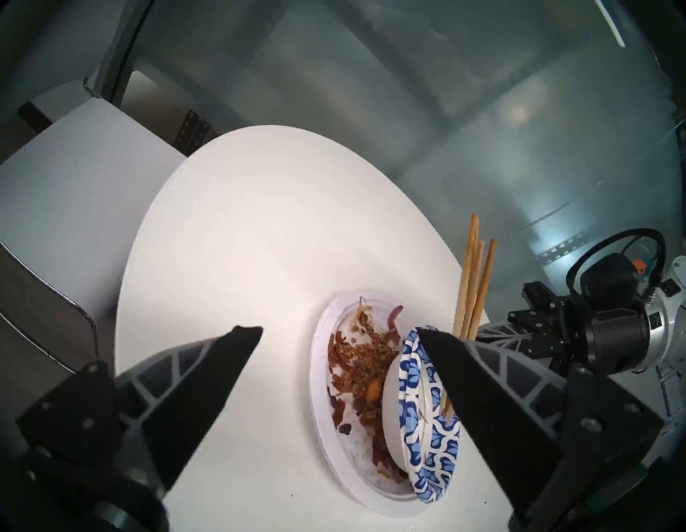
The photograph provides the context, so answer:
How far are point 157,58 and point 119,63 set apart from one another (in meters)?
0.122

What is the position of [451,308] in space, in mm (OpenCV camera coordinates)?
(259, 104, 601)

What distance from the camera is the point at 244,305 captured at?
23.3 centimetres

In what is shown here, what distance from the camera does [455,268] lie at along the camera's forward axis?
2.605 ft

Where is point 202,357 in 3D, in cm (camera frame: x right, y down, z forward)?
(-4.2, 2.8, 7.5)

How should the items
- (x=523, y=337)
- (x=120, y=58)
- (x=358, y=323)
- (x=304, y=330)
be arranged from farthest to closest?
(x=120, y=58), (x=358, y=323), (x=304, y=330), (x=523, y=337)

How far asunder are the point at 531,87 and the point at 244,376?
36.78 inches

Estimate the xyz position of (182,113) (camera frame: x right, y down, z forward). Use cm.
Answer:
(-54.0, -51.4, 79.3)

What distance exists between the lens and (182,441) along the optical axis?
6.4cm

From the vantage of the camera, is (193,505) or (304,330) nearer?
(193,505)

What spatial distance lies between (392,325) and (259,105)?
76.5cm

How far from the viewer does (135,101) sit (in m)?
0.783

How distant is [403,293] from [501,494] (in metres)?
0.426

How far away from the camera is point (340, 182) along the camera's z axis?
0.498 meters

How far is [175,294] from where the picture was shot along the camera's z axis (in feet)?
0.633

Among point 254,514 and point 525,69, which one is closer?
point 254,514

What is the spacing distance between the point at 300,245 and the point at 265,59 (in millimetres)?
660

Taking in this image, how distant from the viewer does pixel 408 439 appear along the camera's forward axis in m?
0.193

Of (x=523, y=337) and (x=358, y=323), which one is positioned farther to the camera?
(x=358, y=323)

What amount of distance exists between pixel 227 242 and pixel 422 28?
72.9 cm

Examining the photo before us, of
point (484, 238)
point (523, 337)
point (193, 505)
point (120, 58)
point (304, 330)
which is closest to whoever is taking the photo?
point (193, 505)

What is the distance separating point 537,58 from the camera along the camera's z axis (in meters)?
0.547

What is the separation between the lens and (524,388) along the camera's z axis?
0.067 m
